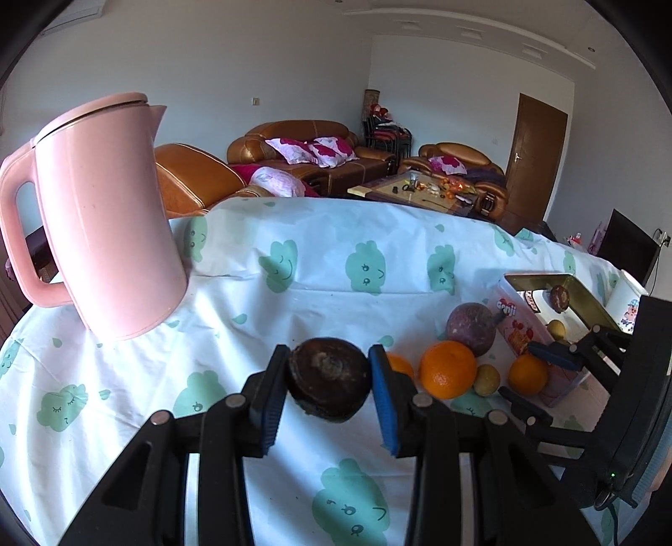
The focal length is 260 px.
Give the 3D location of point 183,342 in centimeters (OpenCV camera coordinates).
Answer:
(-12.4, 4.7, 19.3)

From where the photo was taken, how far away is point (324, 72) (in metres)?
2.60

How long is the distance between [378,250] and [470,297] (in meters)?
0.13

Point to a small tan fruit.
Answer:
[486,379]

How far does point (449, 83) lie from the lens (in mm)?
2788

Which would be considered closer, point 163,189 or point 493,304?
point 493,304

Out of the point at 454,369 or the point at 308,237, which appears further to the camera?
the point at 308,237

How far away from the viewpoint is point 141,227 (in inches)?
7.01

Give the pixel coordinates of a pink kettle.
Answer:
[105, 218]

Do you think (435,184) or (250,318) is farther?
(435,184)

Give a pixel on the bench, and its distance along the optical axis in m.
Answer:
(315,293), 0.262 m

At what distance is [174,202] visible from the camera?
35.68 inches

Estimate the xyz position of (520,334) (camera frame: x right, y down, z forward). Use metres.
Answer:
(0.193, 0.048, 0.203)

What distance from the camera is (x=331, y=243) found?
0.920 ft

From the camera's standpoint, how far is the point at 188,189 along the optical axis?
0.85 m

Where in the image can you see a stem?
(499, 318)

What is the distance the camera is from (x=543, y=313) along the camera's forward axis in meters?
0.26

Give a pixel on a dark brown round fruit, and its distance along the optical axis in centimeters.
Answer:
[329, 385], 9.8 centimeters

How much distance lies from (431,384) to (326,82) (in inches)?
152.65

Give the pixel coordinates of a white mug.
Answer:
(628,296)

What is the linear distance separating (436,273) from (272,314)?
18.6 cm

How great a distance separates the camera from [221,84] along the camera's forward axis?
1.69 metres

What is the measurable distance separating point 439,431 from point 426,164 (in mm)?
3667
